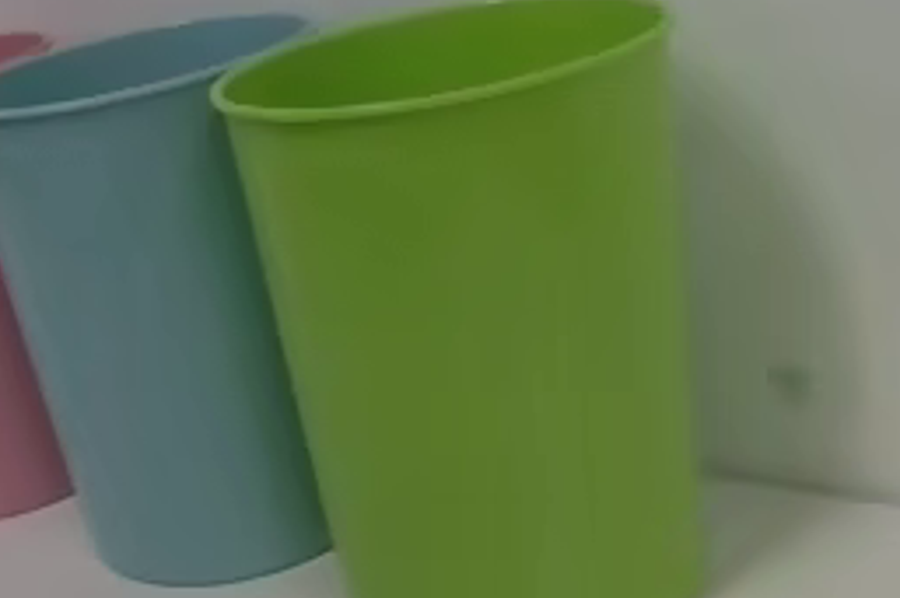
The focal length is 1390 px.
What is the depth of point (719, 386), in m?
0.610
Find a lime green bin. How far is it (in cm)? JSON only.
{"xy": [478, 278], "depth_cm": 44.3}
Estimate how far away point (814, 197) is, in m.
0.540
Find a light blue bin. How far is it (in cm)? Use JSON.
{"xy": [113, 208], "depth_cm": 53.4}
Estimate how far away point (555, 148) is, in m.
0.428
